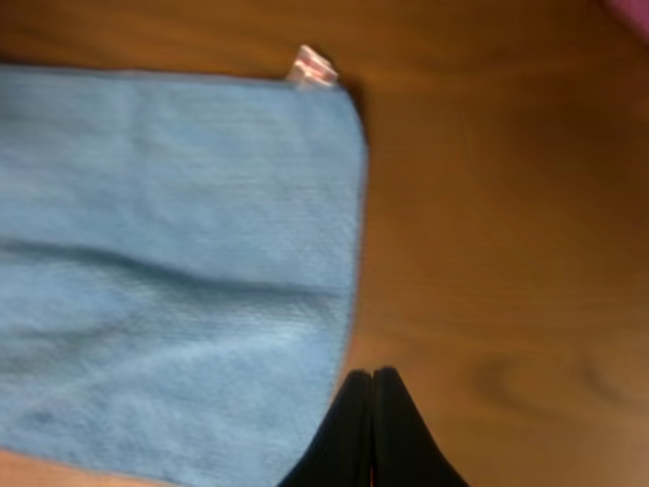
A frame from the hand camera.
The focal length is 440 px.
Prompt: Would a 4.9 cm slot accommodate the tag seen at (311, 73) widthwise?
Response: yes

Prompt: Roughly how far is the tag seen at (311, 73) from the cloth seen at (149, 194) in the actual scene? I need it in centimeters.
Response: My estimate is 13.7 cm.

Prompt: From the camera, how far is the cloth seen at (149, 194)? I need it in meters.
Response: Depth: 0.295 m.

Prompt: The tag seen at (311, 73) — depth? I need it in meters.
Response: About 0.299 m from the camera.

